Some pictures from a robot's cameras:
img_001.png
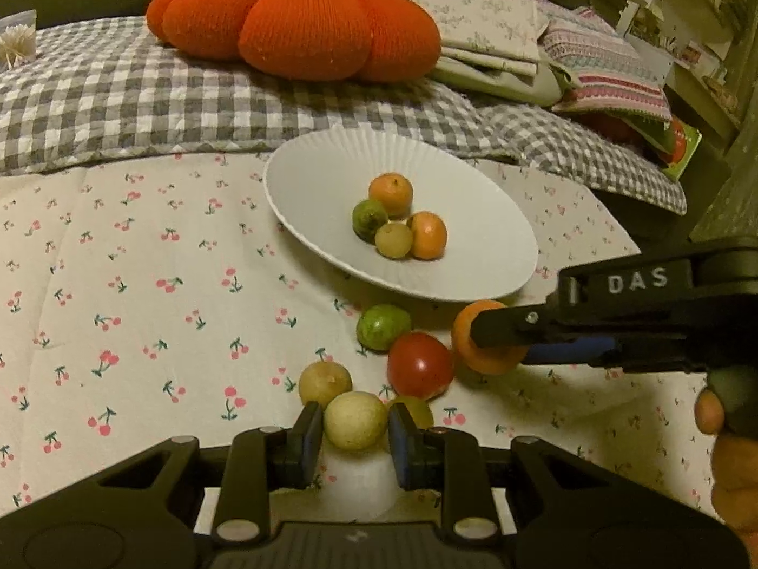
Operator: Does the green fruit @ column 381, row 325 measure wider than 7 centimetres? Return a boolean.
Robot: False
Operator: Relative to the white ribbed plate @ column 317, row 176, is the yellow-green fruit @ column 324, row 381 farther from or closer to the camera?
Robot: closer
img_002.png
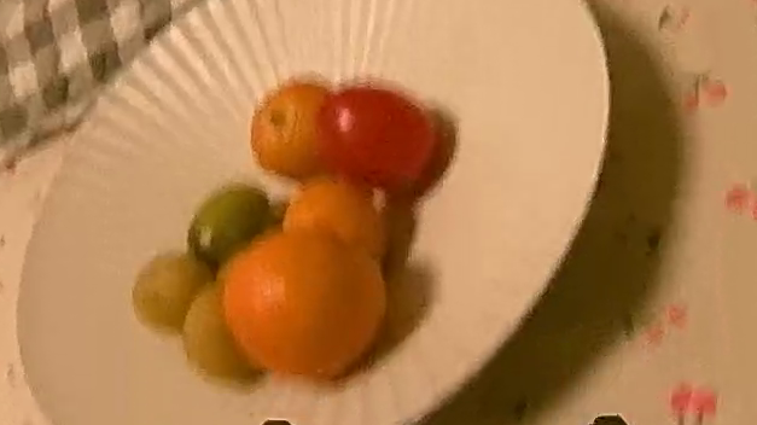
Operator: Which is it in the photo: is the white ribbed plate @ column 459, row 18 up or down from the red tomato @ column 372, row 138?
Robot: up
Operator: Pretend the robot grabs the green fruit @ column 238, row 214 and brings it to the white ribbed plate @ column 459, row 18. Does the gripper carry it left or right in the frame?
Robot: right
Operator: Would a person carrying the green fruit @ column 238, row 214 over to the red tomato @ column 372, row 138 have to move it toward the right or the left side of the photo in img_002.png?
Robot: right
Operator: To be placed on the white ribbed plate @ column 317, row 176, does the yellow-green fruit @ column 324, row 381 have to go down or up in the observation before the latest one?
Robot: up
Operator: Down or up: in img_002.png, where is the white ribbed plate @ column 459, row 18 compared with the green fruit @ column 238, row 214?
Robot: up
